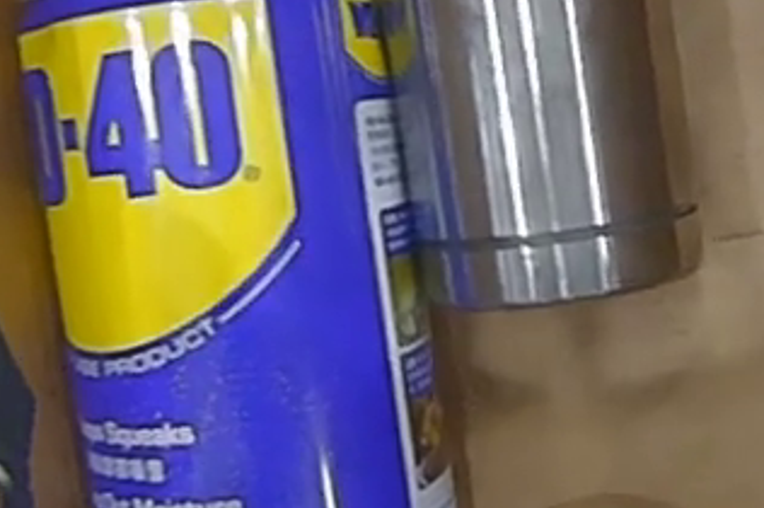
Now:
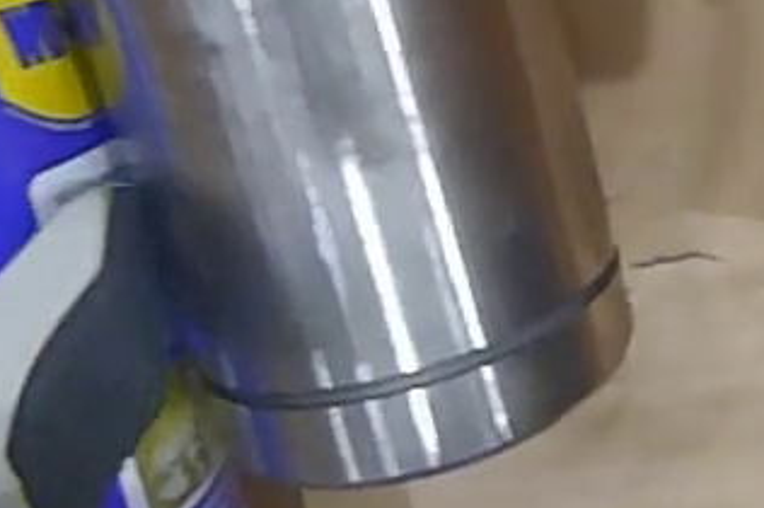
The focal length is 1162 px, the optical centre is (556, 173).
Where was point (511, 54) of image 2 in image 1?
[651, 63]
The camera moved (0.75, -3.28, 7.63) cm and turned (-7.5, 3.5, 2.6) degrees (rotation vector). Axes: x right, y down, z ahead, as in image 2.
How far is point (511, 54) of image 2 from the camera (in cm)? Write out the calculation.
Same point in image 1: (651, 63)
Lens distortion: small
With the camera's turn undone = (651, 63) rotated by (7.5, -3.5, -2.6) degrees = (572, -95)
Parallax in y = -95 - 54 = -149 px
Pixels from centre = -95 - 173 = -268 px
Depth = (focal length * move down - pixels from centre * move ahead) / parallax = (1162 * (-3.28) - (-268) * 7.63) / (-149) = (-3811.36 - (-2044.84)) / (-149) = -1766.52 / (-149) = 11.9 cm
